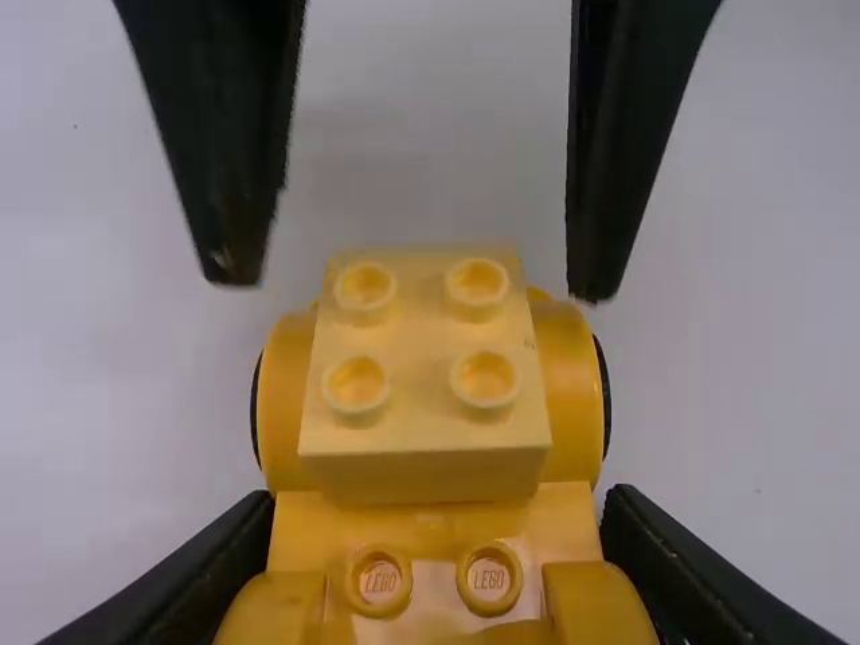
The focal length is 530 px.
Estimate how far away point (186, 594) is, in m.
0.061
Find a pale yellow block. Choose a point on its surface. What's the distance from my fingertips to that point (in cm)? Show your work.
Where the fingertips would meet: pixel (444, 518), depth ≈ 9.5 cm
Pale yellow block: pixel (423, 364), depth ≈ 7.5 cm
Ahead = object depth - fingertip depth = 7.5 - 9.5 = -2.0 cm
Right of the fingertips ≈ -0.3 cm
Down from the fingertips ≈ -2.9 cm
Distance = sqrt(ahead^2 + right^2 + down^2) = sqrt((-2.0)^2 + (-0.3)^2 + (-2.9)^2) = 3.5 cm
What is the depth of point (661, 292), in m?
0.132
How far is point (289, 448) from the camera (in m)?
0.083
